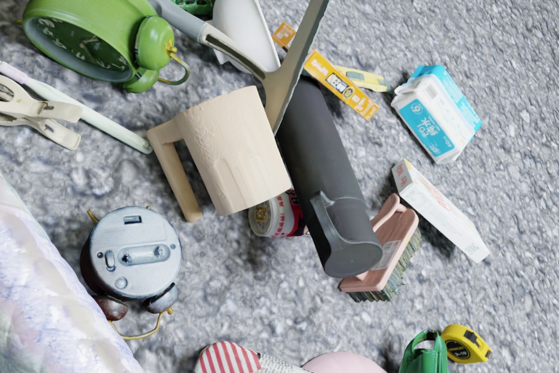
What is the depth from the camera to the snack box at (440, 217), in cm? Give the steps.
Edge pixels: (392, 167), (487, 256)
True size across the line of sight ~ 17.9 cm
Size in pixels = sqrt((487 - 392)**2 + (256 - 167)**2) = 130 px
Focal length ~ 530 px
Distance = focal length * true size / size in pixels = 530 * 17.9 / 130 = 73.0 cm
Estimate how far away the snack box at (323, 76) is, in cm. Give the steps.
Edge pixels: (278, 26), (378, 106)
True size across the line of sight ~ 15.6 cm
Size in pixels = sqrt((378 - 278)**2 + (106 - 26)**2) = 128 px
Distance = focal length * true size / size in pixels = 530 * 15.6 / 128 = 64.6 cm
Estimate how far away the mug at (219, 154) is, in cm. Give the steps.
Edge pixels: (165, 176), (274, 135)
True size across the line of sight ~ 11.4 cm
Size in pixels = sqrt((274 - 165)**2 + (176 - 135)**2) = 116 px
Distance = focal length * true size / size in pixels = 530 * 11.4 / 116 = 52.1 cm
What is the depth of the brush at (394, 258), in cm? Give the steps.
Edge pixels: (405, 205), (356, 301)
True size across the line of sight ~ 13.3 cm
Size in pixels = sqrt((405 - 356)**2 + (301 - 205)**2) = 108 px
Distance = focal length * true size / size in pixels = 530 * 13.3 / 108 = 65.3 cm
